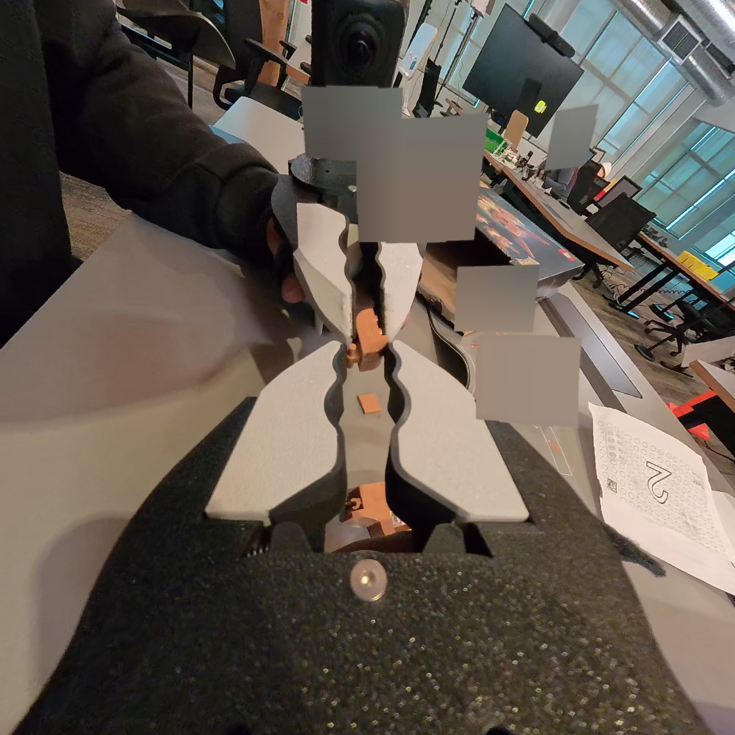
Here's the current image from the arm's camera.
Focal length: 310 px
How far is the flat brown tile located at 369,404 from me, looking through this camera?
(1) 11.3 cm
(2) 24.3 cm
2
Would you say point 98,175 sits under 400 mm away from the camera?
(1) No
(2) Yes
2
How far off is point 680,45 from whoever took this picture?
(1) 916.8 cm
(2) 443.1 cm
2
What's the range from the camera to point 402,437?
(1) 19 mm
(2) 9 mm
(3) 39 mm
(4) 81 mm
4
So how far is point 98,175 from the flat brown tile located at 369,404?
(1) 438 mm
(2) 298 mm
2
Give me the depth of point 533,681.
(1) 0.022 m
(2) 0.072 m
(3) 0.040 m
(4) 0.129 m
3
